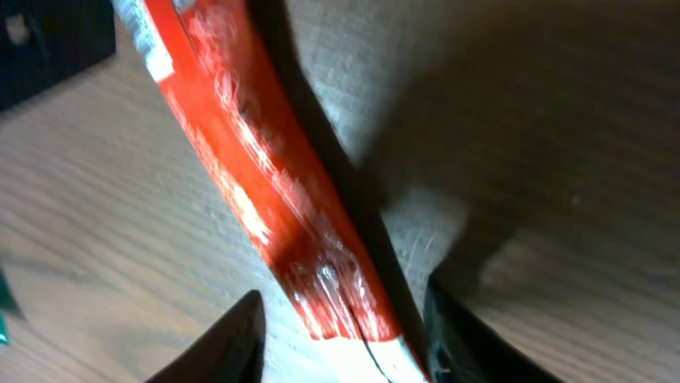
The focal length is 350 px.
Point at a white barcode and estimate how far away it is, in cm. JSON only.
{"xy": [138, 31], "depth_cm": 7.2}
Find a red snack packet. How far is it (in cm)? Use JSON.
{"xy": [199, 46], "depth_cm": 7.1}
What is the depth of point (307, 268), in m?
0.091
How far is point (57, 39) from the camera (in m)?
0.068
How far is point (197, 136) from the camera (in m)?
0.081
